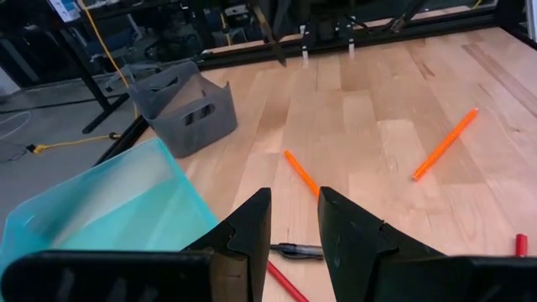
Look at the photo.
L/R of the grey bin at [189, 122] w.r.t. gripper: left
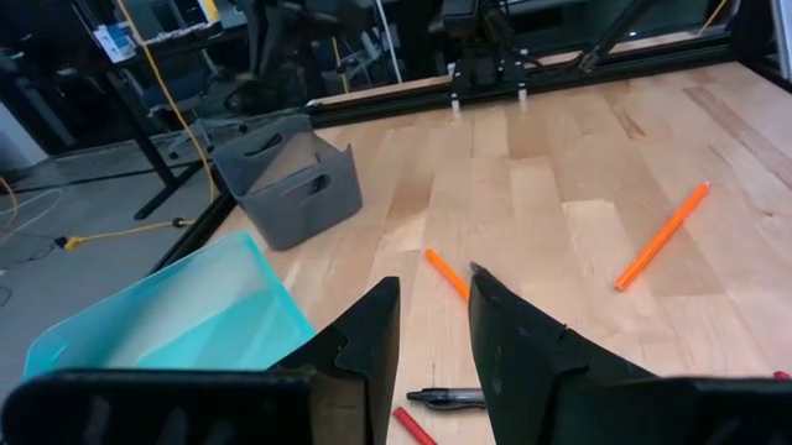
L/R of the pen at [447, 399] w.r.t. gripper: right
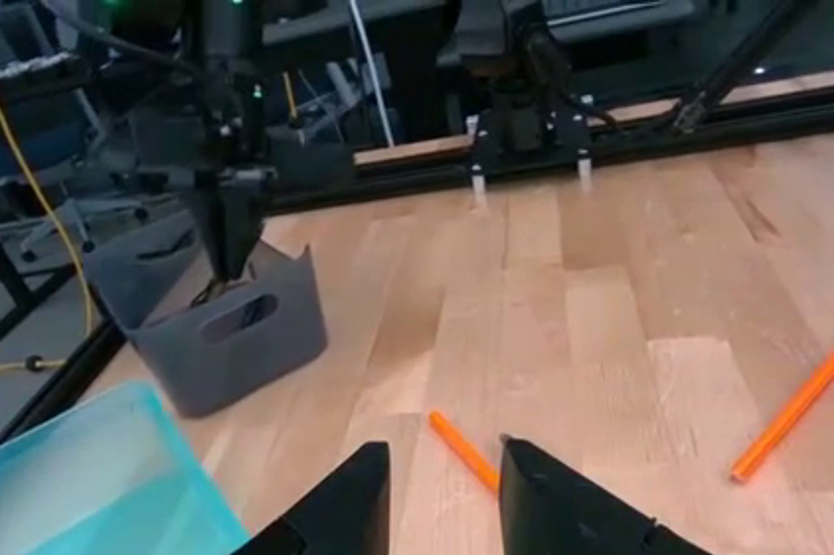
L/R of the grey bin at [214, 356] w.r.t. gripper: left
